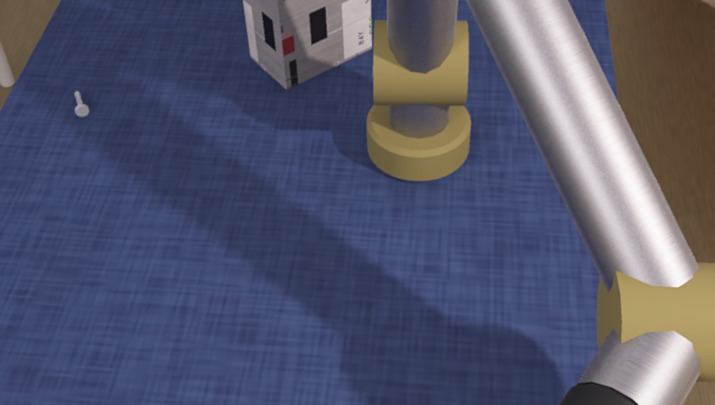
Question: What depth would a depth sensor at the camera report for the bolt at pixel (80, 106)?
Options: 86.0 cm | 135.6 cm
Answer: 86.0 cm

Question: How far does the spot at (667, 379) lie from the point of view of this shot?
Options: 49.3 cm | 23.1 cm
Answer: 49.3 cm

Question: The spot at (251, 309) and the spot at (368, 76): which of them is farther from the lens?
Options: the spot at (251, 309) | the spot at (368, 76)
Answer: the spot at (368, 76)

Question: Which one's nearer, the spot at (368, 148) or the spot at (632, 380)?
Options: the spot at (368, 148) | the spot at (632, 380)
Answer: the spot at (632, 380)

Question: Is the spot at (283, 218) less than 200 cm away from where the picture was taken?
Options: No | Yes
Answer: Yes

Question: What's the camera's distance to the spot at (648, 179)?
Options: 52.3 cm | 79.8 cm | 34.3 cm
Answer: 52.3 cm

